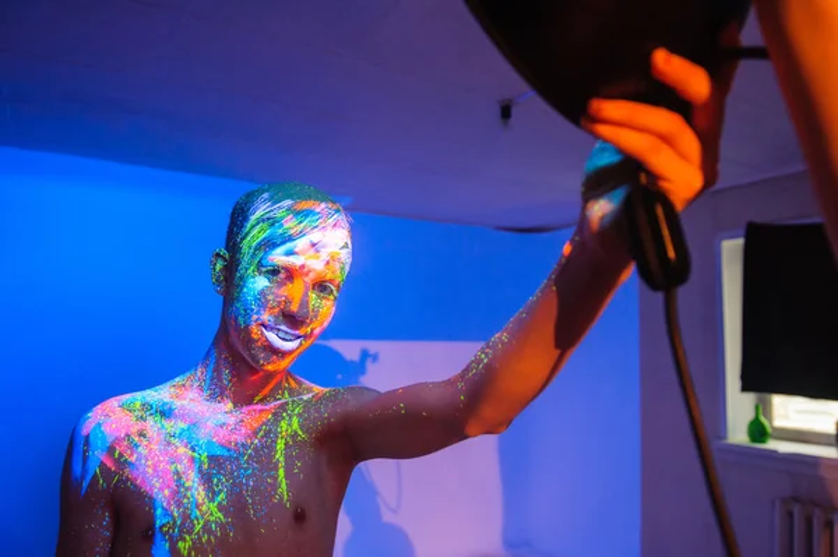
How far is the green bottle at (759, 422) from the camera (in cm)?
281.4
